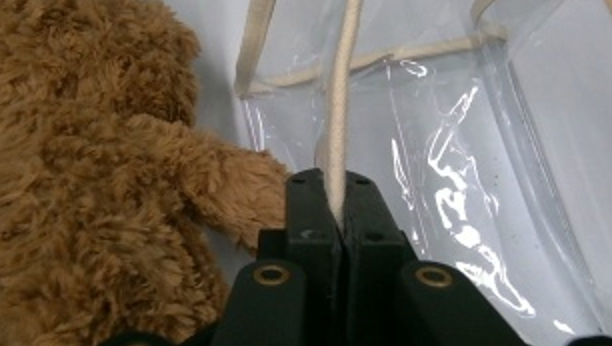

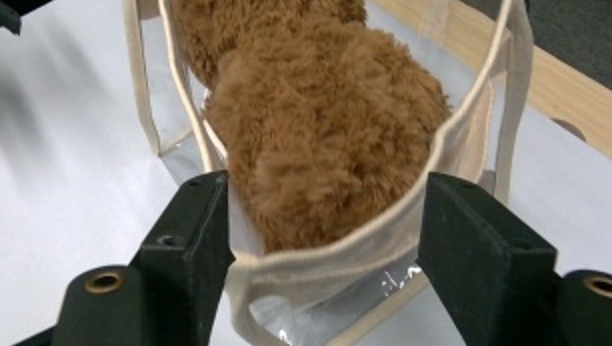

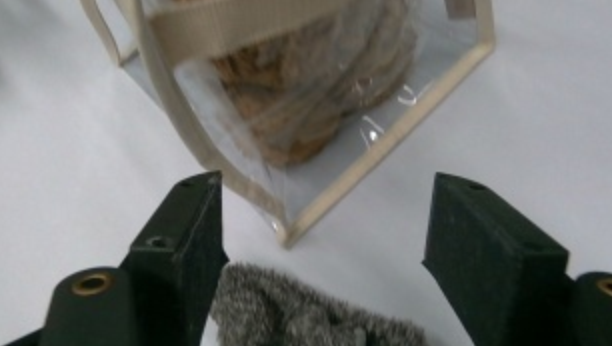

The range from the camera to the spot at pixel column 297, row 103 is 0.23 m.
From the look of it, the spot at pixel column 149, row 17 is 0.15 m from the camera.
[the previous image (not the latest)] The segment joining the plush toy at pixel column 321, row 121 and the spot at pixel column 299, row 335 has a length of 0.18 m.
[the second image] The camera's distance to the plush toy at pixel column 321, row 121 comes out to 0.21 m.
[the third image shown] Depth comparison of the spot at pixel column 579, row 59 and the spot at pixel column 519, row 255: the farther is the spot at pixel column 579, row 59.
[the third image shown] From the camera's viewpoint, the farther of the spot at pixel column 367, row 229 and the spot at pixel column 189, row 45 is the spot at pixel column 367, row 229.
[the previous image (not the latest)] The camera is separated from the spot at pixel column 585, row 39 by 1.33 m.
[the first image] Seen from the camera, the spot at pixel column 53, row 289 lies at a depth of 0.12 m.
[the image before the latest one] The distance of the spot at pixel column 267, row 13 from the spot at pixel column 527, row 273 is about 0.22 m.
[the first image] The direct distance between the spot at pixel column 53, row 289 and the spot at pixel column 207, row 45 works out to 0.23 m.
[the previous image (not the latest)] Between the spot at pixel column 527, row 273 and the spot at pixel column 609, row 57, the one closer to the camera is the spot at pixel column 527, row 273.
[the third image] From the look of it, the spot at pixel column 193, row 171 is 0.31 m from the camera.
